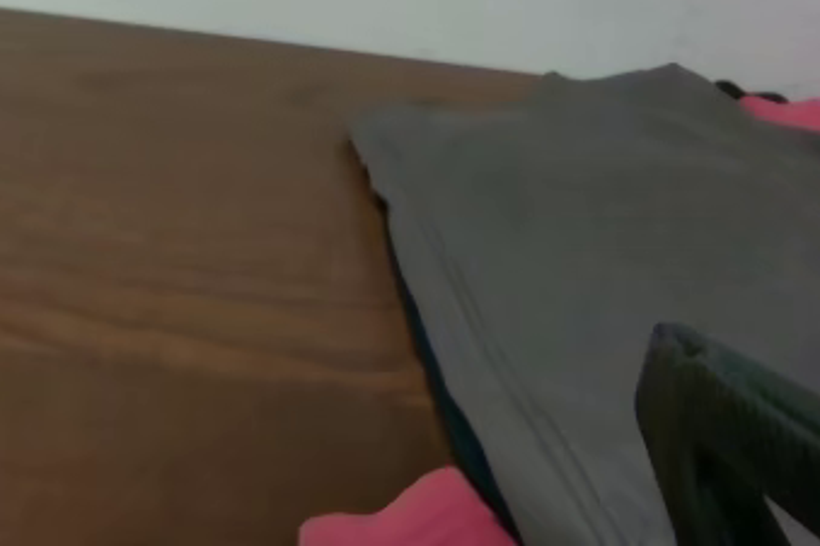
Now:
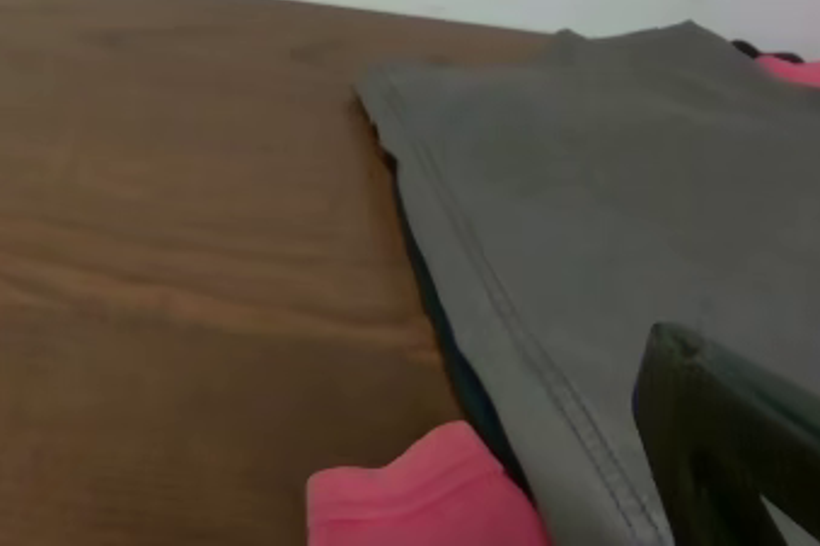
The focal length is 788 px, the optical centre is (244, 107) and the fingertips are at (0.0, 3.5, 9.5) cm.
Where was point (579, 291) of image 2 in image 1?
[567, 333]
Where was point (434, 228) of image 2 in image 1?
[424, 271]
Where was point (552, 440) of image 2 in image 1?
[540, 485]
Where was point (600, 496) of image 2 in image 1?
[588, 542]
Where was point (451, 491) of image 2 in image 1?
[440, 539]
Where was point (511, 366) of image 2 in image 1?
[500, 410]
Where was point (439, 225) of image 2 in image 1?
[429, 269]
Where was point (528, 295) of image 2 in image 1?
[516, 339]
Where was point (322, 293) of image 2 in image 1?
[314, 337]
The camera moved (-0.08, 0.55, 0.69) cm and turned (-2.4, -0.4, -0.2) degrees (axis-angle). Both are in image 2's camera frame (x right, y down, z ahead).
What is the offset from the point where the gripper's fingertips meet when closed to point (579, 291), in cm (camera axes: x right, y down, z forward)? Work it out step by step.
In image 1: (567, 333)
Lens distortion: small, but the parallax is too slight for a reliable depth
Depth ≈ 31.3 cm
Right of the camera = (x - centre x) × depth / focal length = (579 - 244) × 31.3 / 788 = 13.3 cm
Down from the camera = (y - centre y) × depth / focal length = (291 - 107) × 31.3 / 788 = 7.3 cm
Offset = (right, down, depth) - fingertips = (13.3, 7.3, 31.3) - (0.0, 3.5, 9.5) = (13.3, 3.8, 21.8) cm
Between the fingers? no
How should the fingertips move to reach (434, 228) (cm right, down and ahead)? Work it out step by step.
In image 1: (424, 271)
Lens distortion: small
Without the rotation = (424, 271) rotated by (2.4, 0.4, 0.2) degrees = (428, 238)
Disparity in y = 238 - 228 = 10 px
Pixels from centre = 238 - 107 = 131 px
Depth = (focal length × move down - pixels from centre × move ahead) / disparity = (788 × 0.55 - 131 × 0.69) / 10 = (433.4 - 90.39) / 10 = 343.01 / 10 = 34.3 cm
Right of the camera = (x - centre x) × depth / focal length = (434 - 244) × 34.3 / 788 = 8.3 cm
Down from the camera = (y - centre y) × depth / focal length = (228 - 107) × 34.3 / 788 = 5.3 cm
Offset = (right, down, depth) - fingertips = (8.3, 5.3, 34.3) - (0.0, 3.5, 9.5) = (8.3, 1.8, 24.8) cm
Between the fingers? no
